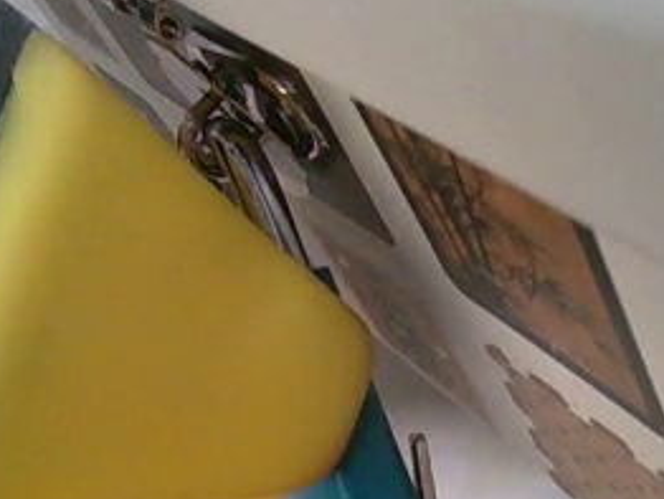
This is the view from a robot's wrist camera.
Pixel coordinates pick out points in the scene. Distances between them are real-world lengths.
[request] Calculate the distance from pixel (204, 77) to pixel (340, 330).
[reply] 0.031 m
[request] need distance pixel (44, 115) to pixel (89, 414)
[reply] 0.021 m
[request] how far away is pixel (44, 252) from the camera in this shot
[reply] 0.069 m
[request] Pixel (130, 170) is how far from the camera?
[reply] 0.073 m
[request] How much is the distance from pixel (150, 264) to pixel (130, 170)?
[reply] 0.007 m
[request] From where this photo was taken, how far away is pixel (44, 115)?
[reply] 0.070 m
